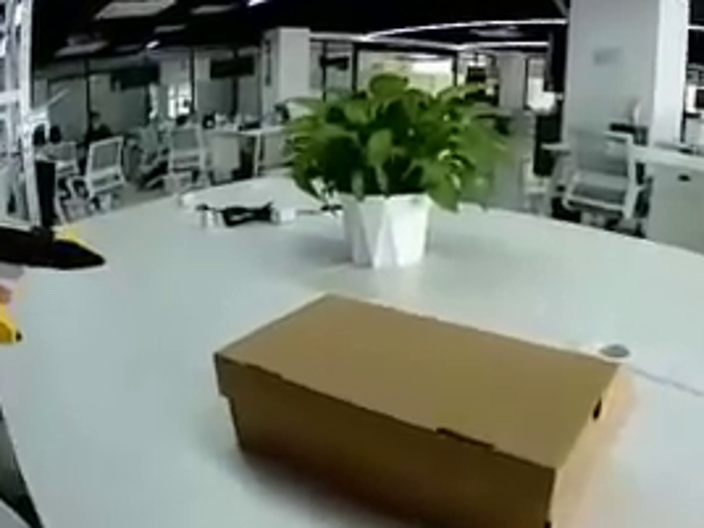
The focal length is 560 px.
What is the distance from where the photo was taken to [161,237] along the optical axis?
1.319 m

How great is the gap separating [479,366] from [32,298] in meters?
0.930

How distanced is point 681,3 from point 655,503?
6.459 m

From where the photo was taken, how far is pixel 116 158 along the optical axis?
537.6 centimetres

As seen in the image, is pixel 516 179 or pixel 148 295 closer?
pixel 148 295

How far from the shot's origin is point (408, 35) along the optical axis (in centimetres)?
639.6

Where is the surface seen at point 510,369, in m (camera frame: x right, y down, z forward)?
(0.117, 0.077, 0.392)

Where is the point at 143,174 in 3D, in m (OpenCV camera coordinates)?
(-2.530, -1.121, 6.295)

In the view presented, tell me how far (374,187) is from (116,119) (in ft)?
22.190

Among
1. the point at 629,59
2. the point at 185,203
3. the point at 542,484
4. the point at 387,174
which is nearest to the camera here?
the point at 542,484

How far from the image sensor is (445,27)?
20.327 ft

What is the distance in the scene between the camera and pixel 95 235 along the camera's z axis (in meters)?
1.445

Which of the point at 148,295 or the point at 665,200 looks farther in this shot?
the point at 665,200

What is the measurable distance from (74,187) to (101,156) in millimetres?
432

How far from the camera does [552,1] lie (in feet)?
18.234

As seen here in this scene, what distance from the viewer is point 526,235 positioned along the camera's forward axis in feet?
3.717

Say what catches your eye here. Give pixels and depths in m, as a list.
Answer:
- shoe box [421,418]: 0.340 m

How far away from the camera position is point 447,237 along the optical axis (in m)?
1.129
